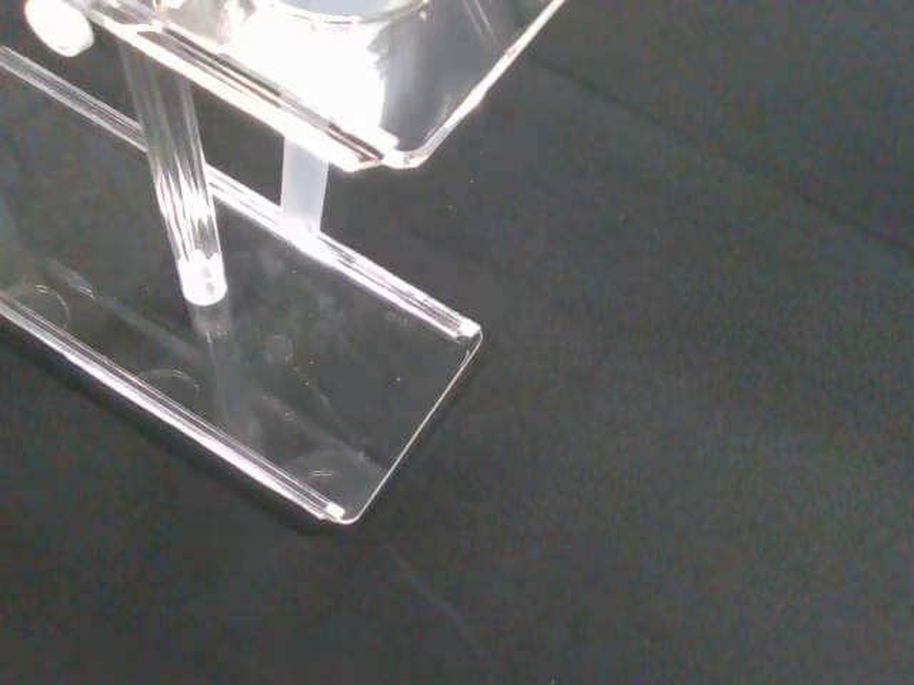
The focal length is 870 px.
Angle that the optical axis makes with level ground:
60 deg
